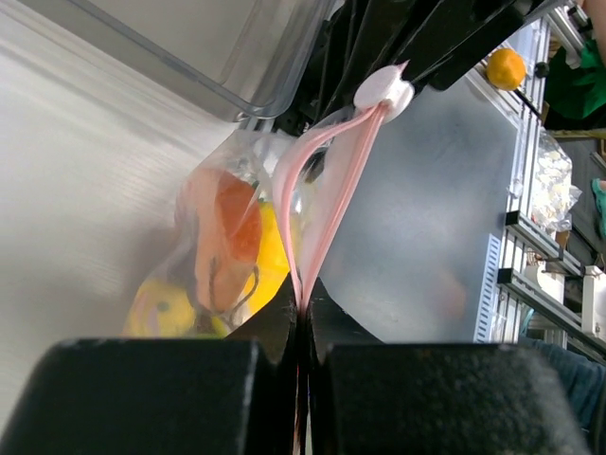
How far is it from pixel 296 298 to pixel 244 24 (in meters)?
0.476

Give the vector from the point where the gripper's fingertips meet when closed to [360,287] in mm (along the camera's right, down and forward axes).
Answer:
(76, 61, 360)

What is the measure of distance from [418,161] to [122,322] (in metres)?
0.492

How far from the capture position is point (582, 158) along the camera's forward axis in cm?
289.6

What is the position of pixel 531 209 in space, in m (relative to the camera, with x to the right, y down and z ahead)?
(0.489, -0.046, 0.795)

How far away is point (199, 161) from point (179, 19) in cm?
17.5

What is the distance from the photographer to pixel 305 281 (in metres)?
0.114

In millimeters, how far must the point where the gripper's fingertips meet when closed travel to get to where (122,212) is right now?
283

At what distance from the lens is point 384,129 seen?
0.586m

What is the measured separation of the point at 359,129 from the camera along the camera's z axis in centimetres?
12.1

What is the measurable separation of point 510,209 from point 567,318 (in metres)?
0.244

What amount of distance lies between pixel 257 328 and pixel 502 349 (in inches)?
2.46

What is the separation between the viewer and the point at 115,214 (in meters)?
0.361

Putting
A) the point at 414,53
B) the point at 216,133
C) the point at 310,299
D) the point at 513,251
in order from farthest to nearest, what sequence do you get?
the point at 513,251, the point at 216,133, the point at 414,53, the point at 310,299

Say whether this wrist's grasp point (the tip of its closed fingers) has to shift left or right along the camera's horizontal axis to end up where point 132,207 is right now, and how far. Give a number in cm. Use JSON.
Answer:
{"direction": "left", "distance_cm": 17.3}

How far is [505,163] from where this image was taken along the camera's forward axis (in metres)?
0.762

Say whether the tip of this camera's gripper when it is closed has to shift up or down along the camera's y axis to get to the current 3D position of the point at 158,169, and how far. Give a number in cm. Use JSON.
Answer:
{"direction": "up", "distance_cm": 8.2}

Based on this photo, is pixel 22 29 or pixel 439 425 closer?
pixel 439 425

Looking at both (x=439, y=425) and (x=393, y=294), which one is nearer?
(x=439, y=425)

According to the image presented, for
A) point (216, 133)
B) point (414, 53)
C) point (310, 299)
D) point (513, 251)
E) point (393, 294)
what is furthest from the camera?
point (513, 251)

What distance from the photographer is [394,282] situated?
1.787ft

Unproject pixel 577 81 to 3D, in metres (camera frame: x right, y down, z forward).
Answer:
(0.812, -0.445, 1.098)

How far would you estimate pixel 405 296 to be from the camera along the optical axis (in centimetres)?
55.3

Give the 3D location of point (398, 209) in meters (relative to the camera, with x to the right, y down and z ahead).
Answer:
(0.142, -0.032, 0.573)

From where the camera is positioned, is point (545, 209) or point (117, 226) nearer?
point (117, 226)

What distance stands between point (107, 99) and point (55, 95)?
0.045 meters

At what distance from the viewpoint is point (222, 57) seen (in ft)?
1.492
